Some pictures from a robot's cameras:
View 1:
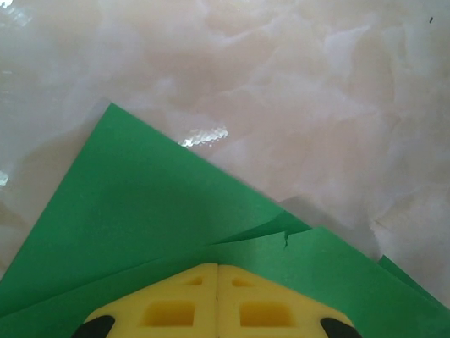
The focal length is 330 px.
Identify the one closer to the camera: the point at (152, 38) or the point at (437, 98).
the point at (152, 38)
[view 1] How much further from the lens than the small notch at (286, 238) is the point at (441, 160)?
around 3.2cm
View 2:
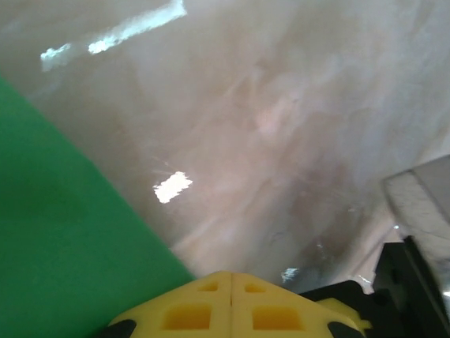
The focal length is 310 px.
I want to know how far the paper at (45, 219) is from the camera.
around 6.3cm
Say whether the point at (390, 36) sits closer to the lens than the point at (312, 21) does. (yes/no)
no
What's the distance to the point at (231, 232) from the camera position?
around 11.9cm
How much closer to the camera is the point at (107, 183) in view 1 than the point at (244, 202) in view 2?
3.6cm
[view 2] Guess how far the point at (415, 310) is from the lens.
around 11.3cm
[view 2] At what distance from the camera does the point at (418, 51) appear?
around 16.6cm
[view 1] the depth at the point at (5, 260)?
around 7.5cm
